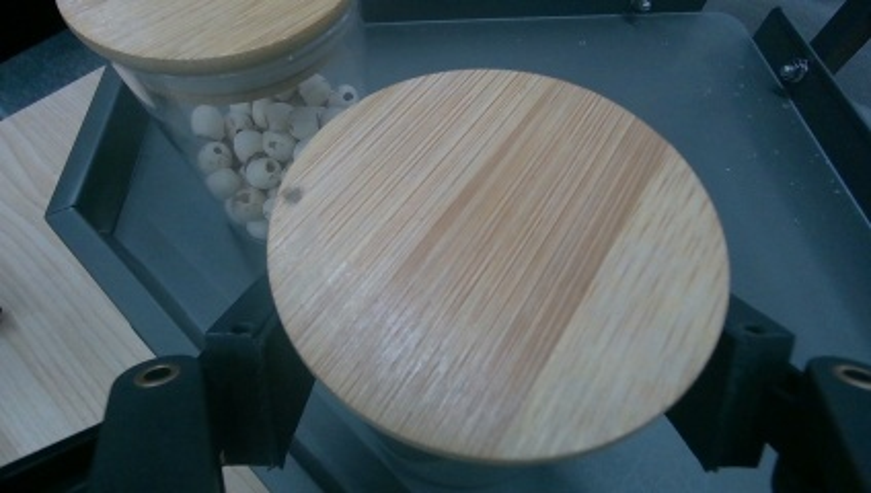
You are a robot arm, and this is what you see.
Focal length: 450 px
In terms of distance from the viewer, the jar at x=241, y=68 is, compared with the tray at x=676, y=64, closer.
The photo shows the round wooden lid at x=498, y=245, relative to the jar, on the right.
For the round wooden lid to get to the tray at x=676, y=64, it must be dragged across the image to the right.
